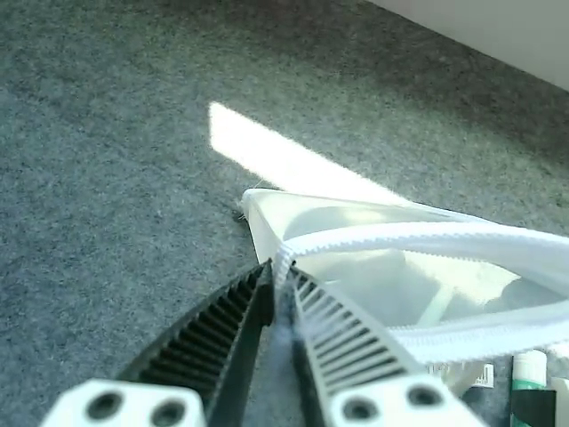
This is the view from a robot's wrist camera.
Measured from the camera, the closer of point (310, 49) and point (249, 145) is point (249, 145).
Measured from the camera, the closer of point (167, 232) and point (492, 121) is point (167, 232).
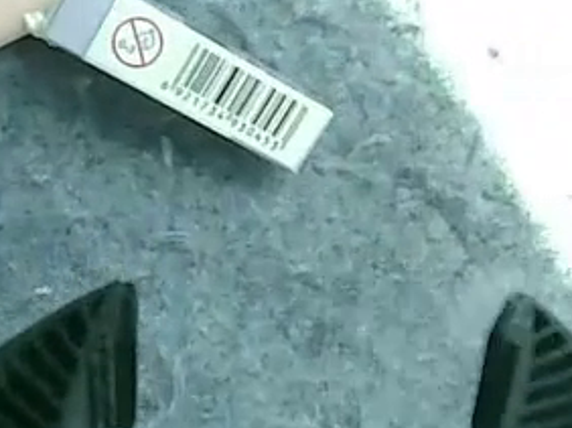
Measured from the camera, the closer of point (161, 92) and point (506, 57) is point (161, 92).
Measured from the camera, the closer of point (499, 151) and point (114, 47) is point (114, 47).
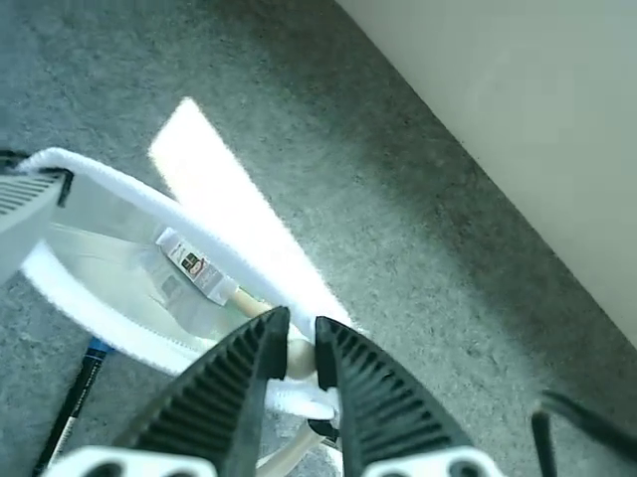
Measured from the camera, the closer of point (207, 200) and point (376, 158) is point (207, 200).
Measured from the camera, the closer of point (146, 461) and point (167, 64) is point (146, 461).
